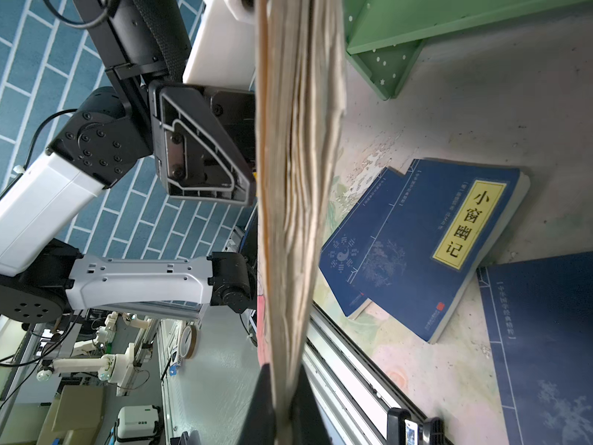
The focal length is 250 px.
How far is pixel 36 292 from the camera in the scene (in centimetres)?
27.5

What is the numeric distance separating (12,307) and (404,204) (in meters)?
0.493

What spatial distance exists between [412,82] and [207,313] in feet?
2.312

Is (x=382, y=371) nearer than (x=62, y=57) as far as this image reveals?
Yes

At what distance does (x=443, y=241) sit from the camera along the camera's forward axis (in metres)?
0.295

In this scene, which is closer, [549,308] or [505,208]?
[549,308]

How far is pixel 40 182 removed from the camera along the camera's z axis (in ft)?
0.712

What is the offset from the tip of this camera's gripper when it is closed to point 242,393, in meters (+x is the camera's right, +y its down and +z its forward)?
(-0.102, 0.267, 0.393)

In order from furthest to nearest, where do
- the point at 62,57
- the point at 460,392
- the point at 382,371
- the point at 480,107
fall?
the point at 62,57, the point at 480,107, the point at 382,371, the point at 460,392

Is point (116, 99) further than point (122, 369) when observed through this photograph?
No

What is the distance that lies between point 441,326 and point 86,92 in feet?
2.359

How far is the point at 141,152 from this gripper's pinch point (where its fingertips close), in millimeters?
215

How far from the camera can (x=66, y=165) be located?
0.213m

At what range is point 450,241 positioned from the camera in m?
0.290

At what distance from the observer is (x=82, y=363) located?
947 millimetres

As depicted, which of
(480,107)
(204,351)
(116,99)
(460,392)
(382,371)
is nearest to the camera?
(116,99)

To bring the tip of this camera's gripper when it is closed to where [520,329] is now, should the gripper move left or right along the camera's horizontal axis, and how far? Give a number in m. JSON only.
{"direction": "right", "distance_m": 0.208}

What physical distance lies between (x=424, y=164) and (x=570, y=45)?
167 mm

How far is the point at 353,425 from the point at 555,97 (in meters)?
0.416

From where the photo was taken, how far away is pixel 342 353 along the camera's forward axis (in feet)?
1.207

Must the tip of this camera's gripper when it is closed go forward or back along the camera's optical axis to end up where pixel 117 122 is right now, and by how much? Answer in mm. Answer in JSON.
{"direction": "forward", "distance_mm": 108}

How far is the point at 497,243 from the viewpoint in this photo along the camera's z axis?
27.7 cm

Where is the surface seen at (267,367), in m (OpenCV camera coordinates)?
(-0.011, 0.048, 0.087)

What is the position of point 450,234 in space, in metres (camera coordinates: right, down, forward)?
(0.170, 0.013, 0.293)

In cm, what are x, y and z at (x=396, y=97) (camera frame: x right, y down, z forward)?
(16.7, -19.7, 44.7)

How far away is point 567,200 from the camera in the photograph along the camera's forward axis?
0.252m

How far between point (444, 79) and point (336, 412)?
469 mm
